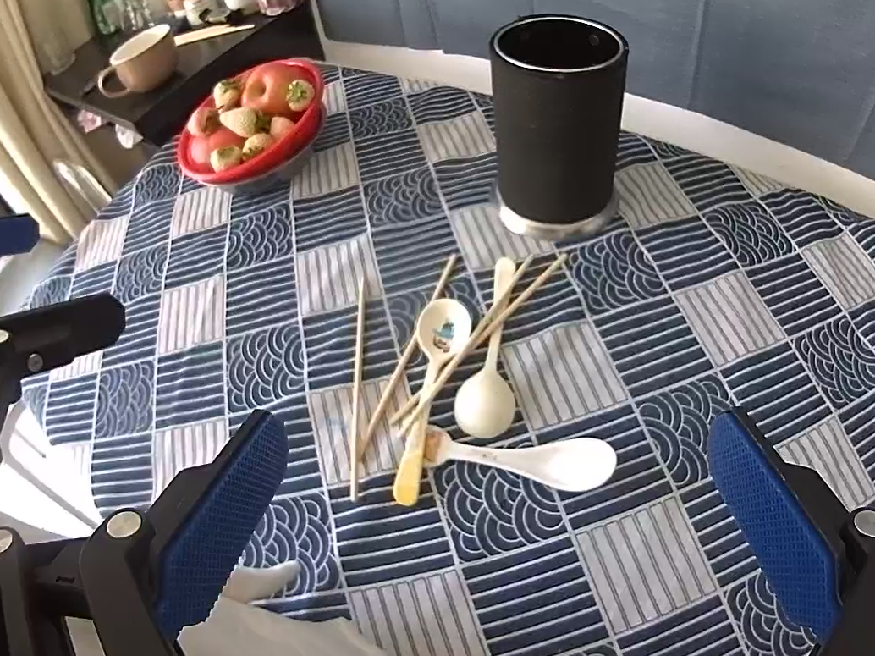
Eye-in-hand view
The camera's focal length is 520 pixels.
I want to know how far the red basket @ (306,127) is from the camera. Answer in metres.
0.476m
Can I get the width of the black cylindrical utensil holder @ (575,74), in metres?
0.096m
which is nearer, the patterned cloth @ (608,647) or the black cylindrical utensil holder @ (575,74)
the patterned cloth
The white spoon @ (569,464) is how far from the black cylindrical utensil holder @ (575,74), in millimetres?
259mm
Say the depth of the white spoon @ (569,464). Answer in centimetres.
31.1cm
